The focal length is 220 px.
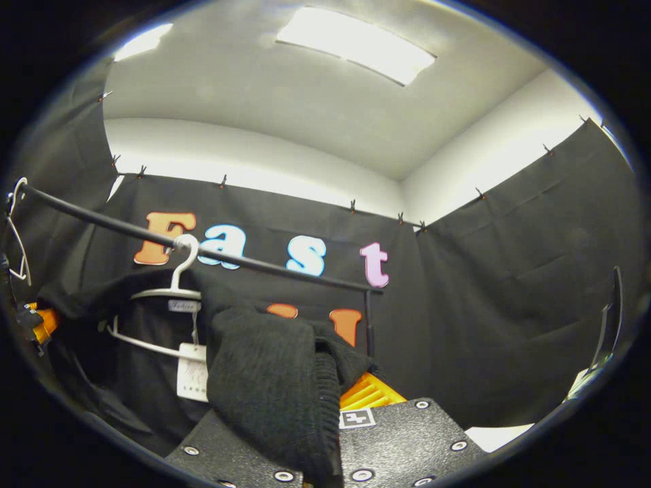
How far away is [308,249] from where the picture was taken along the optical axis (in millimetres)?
1068

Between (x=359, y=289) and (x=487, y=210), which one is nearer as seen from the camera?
(x=359, y=289)

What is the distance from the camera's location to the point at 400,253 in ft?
4.246

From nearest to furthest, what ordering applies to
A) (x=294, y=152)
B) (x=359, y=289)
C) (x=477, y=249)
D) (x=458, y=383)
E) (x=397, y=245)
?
(x=359, y=289) → (x=458, y=383) → (x=477, y=249) → (x=397, y=245) → (x=294, y=152)

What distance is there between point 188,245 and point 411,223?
1491 mm

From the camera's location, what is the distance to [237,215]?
1.025 m

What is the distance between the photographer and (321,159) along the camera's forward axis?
7.490 ft

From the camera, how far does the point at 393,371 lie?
0.886 metres

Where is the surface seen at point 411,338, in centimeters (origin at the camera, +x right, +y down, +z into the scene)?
(47.7, 57.9, 101.9)

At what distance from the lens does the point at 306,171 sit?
82.66 inches

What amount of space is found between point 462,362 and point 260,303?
109.7 centimetres

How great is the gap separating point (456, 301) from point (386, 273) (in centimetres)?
46.4

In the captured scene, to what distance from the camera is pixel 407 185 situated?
2.591m

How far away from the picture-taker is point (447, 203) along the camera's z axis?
77.00 inches

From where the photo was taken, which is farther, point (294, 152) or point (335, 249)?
point (294, 152)

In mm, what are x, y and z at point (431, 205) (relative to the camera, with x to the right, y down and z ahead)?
(1152, -482, 2132)

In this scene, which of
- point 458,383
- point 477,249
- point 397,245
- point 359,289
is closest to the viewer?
point 359,289

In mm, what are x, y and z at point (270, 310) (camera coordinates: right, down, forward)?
(-240, 328, 891)

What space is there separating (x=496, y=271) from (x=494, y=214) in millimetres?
404

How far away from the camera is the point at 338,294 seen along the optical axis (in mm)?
1041

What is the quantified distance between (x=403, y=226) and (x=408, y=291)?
523mm

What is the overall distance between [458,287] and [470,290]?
0.087 meters
